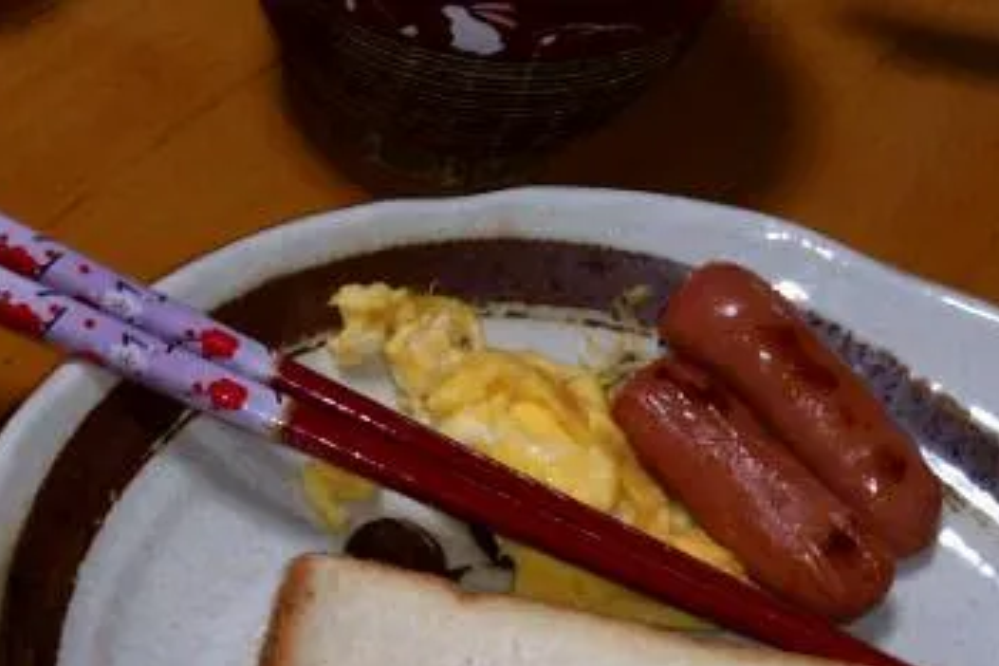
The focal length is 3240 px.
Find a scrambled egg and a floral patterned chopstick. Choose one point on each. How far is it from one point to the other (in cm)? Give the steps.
Scrambled egg: pixel (513, 434), depth ≈ 48.0 cm
Floral patterned chopstick: pixel (391, 459), depth ≈ 45.9 cm
Gap across the image ≈ 2.1 cm
Depth gap = 48.0 - 45.9 = 2.1 cm
Straight-line distance = sqrt(gap across the image^2 + depth gap^2) = sqrt(2.1^2 + 2.1^2) = 3.0 cm
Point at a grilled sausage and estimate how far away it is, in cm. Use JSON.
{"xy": [806, 399], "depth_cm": 47.4}
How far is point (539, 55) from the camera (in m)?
0.49
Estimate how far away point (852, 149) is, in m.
0.55
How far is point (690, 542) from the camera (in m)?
0.48
